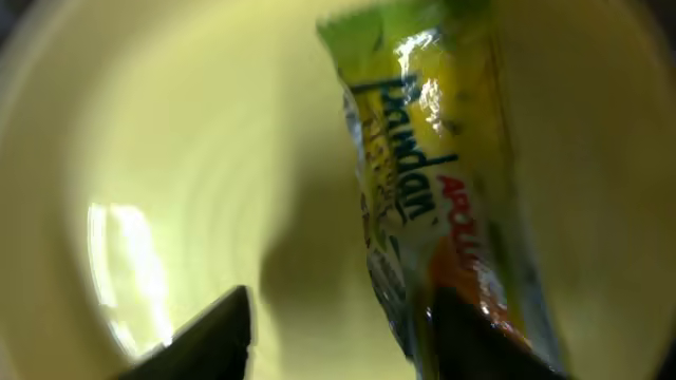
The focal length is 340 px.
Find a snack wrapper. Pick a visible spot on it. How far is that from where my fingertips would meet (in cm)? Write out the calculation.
Where the fingertips would meet: at (333, 314), depth ~ 9.5 cm
Snack wrapper: at (414, 49), depth ~ 8.3 cm
Ahead = object depth - fingertip depth = 8.3 - 9.5 = -1.2 cm
Right of the fingertips ~ 2.0 cm
Down from the fingertips ~ -6.9 cm
Straight-line distance = sqrt(ahead**2 + right**2 + down**2) = sqrt((-1.2)**2 + 2.0**2 + (-6.9)**2) = 7.3 cm
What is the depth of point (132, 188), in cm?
9.3
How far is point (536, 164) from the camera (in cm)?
9.7
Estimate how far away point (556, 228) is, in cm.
10.2
